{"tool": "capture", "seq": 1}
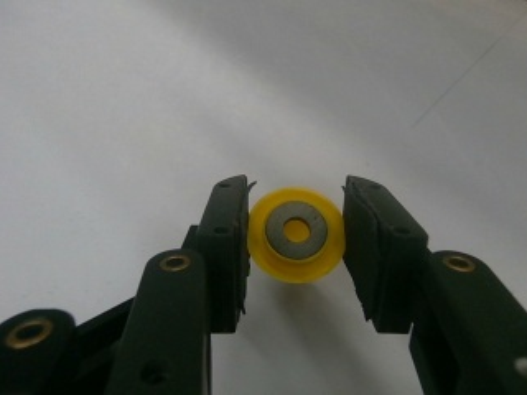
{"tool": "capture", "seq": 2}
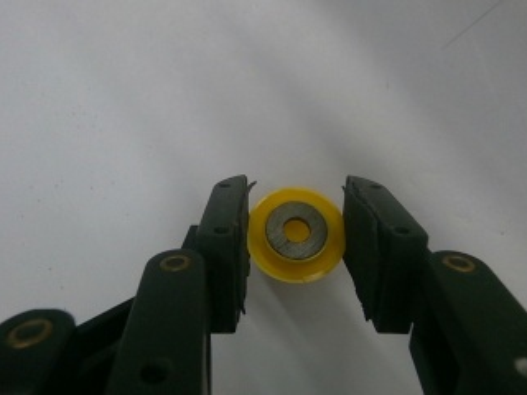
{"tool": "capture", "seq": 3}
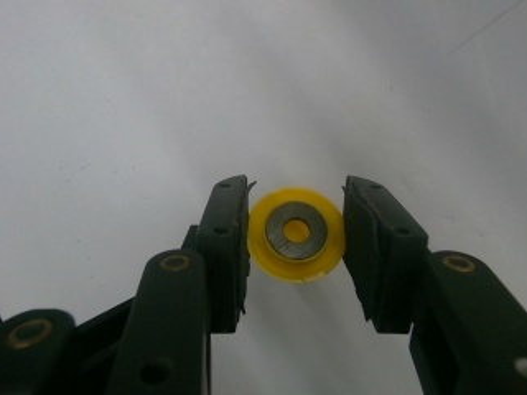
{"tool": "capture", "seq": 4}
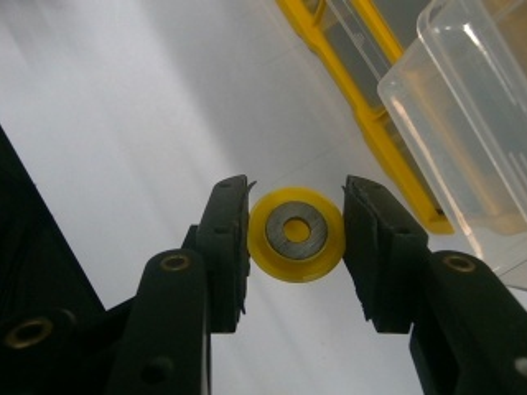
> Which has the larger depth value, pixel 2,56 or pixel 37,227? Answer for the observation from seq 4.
pixel 37,227
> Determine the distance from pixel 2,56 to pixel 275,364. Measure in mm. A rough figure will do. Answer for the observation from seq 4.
434 mm
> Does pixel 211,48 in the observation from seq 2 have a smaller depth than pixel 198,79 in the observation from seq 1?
yes
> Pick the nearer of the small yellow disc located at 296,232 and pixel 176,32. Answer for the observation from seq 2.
the small yellow disc located at 296,232
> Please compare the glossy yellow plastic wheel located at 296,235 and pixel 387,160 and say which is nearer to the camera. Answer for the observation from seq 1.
the glossy yellow plastic wheel located at 296,235
